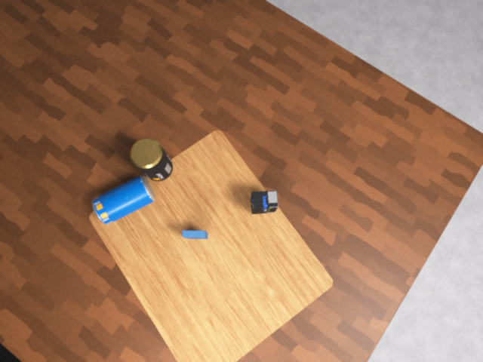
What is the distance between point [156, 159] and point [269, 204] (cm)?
24.7

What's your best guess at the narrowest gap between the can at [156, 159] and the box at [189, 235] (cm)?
13.5

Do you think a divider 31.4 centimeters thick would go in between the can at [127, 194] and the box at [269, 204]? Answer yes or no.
No

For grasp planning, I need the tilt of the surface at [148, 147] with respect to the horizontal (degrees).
0

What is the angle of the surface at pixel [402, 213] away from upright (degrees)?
90

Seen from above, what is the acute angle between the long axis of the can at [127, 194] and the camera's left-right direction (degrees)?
28

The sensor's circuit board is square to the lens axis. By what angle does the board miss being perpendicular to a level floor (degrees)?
77

